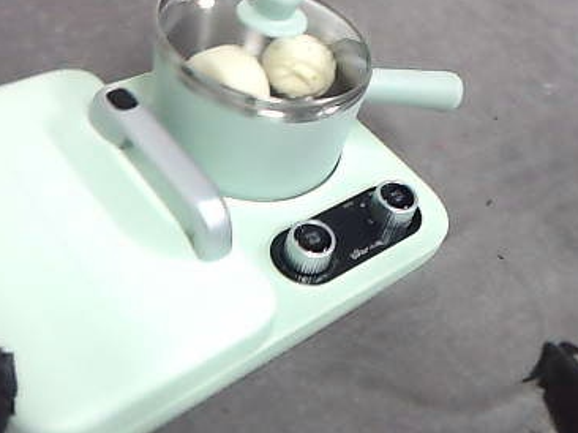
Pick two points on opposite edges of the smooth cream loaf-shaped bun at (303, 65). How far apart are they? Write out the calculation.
Physical size ≈ 5.3 cm
Endpoints: (265, 73), (333, 60)
Apparent size = sqrt((333 - 265)^2 + (73 - 60)^2) = 69 px
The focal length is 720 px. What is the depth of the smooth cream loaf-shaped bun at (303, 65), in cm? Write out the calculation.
Distance from the camera = focal length * physical size / apparent size = 720 * 5.3 / 69 = 55.3 cm
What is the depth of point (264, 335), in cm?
43.1
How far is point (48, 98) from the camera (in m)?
0.50
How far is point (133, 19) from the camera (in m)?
0.72
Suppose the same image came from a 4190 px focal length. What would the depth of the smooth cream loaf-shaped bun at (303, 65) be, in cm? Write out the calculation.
Distance from the camera = focal length * physical size / apparent size = 4190 * 5.3 / 69 = 321.8 cm
